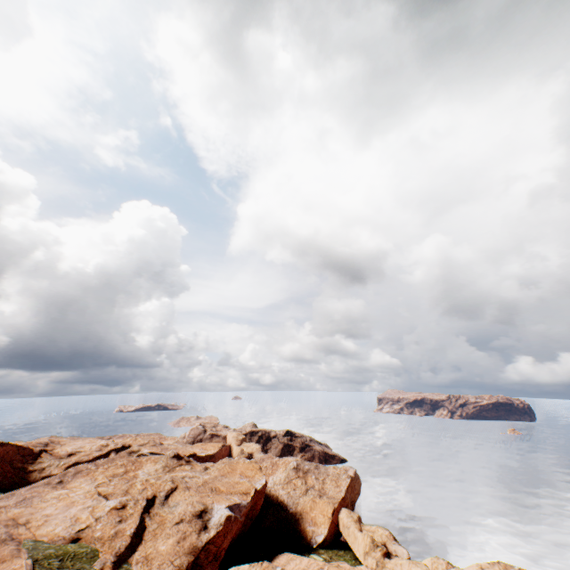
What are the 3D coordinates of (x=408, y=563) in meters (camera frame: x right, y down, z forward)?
(16.74, 37.78, 38.69)

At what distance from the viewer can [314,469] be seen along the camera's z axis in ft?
214

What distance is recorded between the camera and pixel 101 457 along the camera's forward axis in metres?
66.1

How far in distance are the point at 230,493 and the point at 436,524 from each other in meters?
43.1

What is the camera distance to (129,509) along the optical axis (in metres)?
36.6

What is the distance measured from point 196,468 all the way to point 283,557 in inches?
1064

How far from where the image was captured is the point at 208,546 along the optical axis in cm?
3150

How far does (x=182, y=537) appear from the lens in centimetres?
3167

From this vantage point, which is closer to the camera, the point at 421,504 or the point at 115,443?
the point at 421,504

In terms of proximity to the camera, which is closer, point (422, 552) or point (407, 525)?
point (422, 552)

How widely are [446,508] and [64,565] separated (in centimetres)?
7041

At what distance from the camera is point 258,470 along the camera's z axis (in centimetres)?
5131

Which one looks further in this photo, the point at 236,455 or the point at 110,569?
the point at 236,455

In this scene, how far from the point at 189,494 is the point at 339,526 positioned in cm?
2690

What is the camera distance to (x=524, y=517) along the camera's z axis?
59156 mm

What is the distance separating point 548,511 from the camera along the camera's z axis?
61.7 metres

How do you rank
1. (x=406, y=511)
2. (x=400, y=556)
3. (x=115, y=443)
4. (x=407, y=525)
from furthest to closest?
1. (x=115, y=443)
2. (x=406, y=511)
3. (x=407, y=525)
4. (x=400, y=556)

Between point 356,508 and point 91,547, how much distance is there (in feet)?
172

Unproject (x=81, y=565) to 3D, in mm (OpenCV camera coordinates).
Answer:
(-19492, 26913, 27297)

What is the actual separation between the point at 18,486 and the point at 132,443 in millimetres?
25490

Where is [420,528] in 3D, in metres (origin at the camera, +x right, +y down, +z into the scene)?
(25.99, 46.61, 54.53)

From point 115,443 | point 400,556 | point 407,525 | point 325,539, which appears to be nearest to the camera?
point 400,556

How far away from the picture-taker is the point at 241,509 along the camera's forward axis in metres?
38.3
